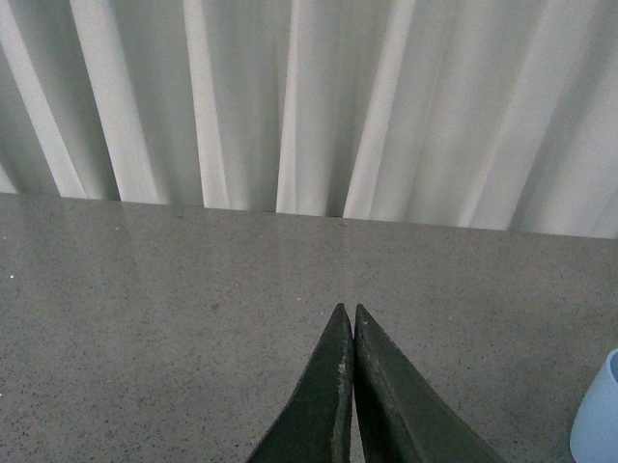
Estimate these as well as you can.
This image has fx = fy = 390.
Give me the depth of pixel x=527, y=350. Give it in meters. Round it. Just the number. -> 0.44
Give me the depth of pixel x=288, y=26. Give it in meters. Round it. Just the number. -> 0.51
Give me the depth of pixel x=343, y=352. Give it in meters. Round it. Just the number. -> 0.08
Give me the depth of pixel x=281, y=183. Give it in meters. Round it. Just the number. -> 0.63
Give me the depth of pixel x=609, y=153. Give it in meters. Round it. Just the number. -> 0.56
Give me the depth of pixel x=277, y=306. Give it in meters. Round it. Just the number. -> 0.48
